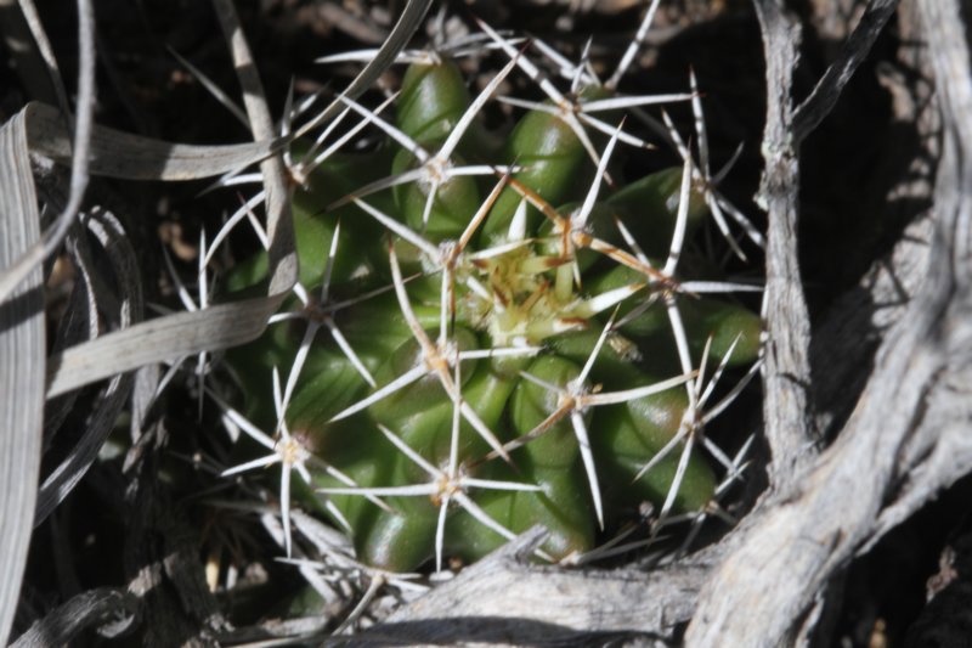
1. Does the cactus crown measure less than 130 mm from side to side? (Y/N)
Y.
